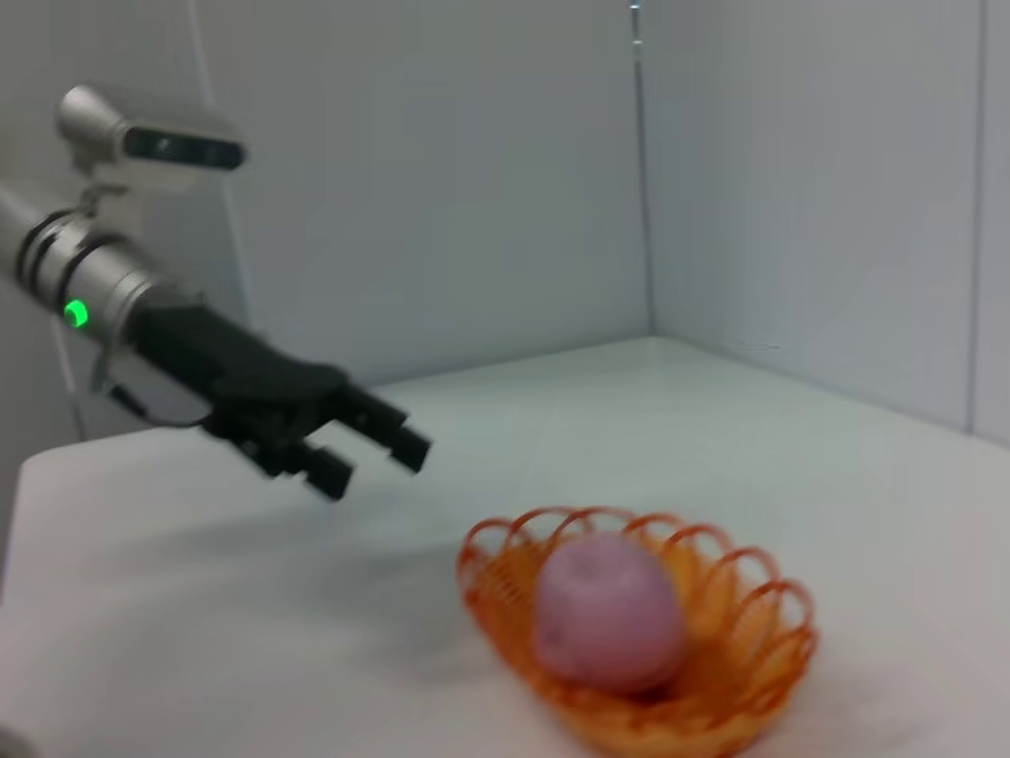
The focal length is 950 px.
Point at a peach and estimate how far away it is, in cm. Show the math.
Location: (608, 613)
Endpoints: (534, 611), (684, 611)
Size in the image = 684 - 534 = 150 px
Actual size ≈ 5.8 cm
Depth = focal length * actual size / size in the image = 950 * 5.8 / 150 = 36.7 cm
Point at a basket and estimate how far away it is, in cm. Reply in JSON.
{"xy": [742, 681], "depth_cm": 37.0}
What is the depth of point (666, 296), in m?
0.966
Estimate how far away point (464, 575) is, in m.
0.426
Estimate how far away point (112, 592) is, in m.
0.525
